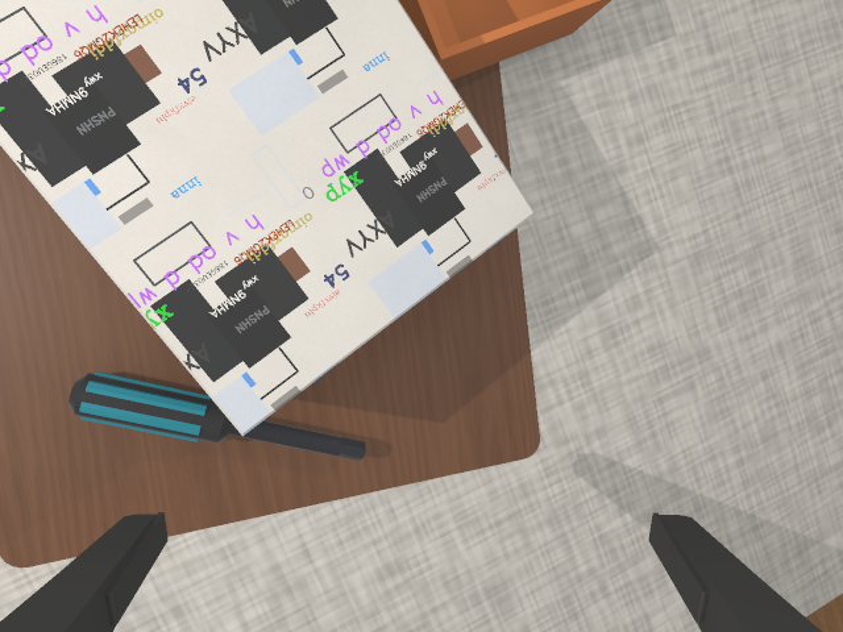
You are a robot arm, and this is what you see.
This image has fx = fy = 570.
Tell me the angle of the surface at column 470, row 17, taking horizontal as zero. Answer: about 0°
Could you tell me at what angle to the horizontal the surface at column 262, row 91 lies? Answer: about 0°
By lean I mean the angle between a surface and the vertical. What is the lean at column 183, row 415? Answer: about 84°
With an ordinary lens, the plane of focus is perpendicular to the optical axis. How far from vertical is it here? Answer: about 75°
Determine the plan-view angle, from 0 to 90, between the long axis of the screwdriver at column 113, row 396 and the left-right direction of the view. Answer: about 16°
